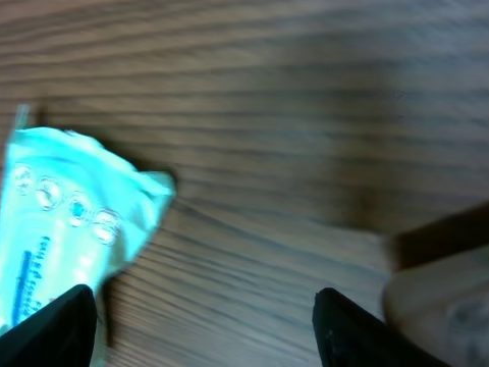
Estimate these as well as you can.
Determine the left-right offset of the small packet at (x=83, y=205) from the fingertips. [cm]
left 5.0
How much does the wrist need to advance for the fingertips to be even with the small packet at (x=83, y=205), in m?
0.043
